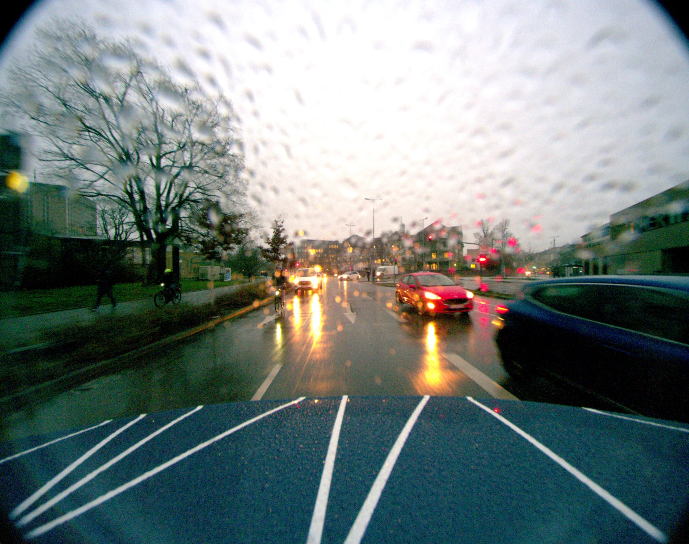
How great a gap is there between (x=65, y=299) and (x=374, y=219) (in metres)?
31.5

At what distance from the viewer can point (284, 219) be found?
21045mm

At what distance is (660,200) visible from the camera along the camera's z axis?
782 inches

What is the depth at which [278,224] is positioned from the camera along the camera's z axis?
2108 centimetres

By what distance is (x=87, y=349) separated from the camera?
16.2 ft

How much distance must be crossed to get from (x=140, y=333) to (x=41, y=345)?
1469 millimetres

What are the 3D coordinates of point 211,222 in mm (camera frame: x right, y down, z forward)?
(-5122, -1997, 9200)

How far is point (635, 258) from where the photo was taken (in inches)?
913

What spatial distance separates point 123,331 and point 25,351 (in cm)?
137

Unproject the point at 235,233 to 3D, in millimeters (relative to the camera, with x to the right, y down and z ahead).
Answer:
(-4300, -1617, 9419)

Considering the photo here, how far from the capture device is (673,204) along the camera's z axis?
60.4 ft

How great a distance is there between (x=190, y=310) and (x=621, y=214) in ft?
129

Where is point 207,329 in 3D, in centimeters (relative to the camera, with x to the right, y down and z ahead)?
(-424, 167, 742)

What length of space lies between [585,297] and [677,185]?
27.8m

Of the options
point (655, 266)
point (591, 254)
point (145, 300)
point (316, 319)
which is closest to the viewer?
point (316, 319)

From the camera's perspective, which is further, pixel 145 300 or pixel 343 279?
pixel 343 279

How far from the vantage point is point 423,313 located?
311 inches

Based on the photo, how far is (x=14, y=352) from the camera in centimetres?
422

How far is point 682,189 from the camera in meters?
17.6

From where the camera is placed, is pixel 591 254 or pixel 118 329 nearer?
pixel 118 329

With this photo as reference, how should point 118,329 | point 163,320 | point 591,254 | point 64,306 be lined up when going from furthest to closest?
point 591,254, point 64,306, point 163,320, point 118,329

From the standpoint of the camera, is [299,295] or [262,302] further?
[299,295]

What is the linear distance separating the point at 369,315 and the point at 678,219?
25.9m
